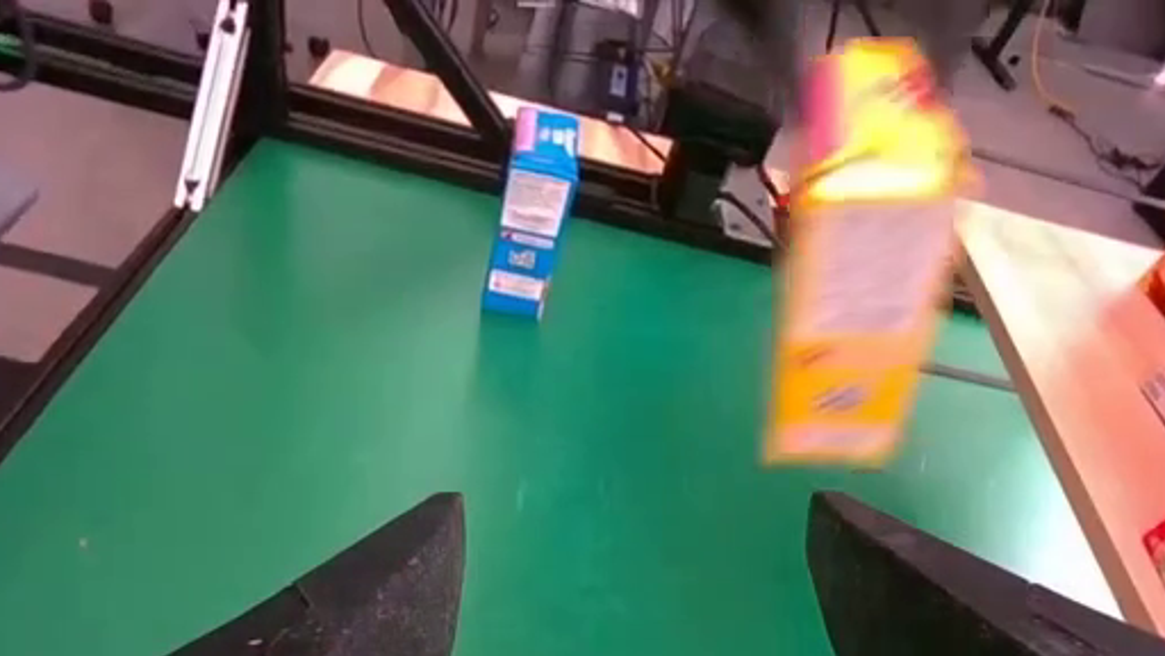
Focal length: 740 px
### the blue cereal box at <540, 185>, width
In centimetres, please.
3.8 cm, roughly.

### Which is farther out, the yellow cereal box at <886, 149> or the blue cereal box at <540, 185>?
The blue cereal box, I'd say.

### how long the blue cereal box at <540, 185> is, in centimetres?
Maybe 13.3 cm.

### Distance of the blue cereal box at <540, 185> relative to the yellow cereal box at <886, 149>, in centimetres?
Roughly 28.5 cm.

